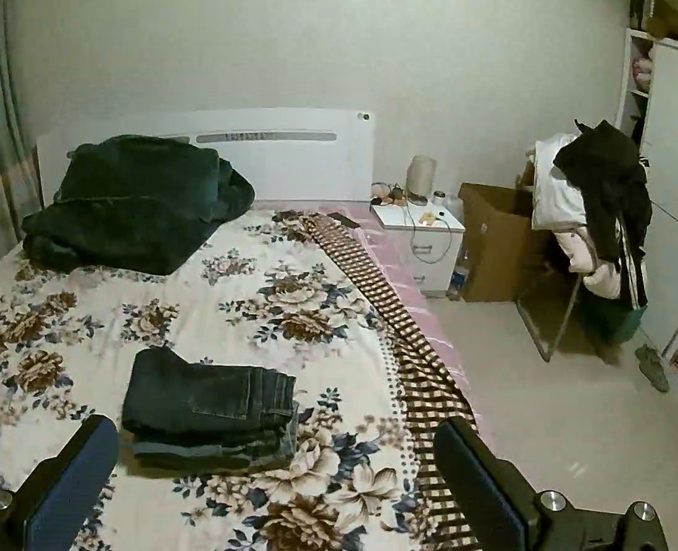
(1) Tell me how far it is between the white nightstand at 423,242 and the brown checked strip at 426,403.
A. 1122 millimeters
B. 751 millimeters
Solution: A
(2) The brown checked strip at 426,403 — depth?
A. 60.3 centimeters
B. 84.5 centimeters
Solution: B
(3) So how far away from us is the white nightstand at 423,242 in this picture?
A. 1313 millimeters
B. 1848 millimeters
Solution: B
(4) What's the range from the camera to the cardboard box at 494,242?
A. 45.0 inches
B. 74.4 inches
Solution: B
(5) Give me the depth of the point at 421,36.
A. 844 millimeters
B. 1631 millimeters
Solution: B
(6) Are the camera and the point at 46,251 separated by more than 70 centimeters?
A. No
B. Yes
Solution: B
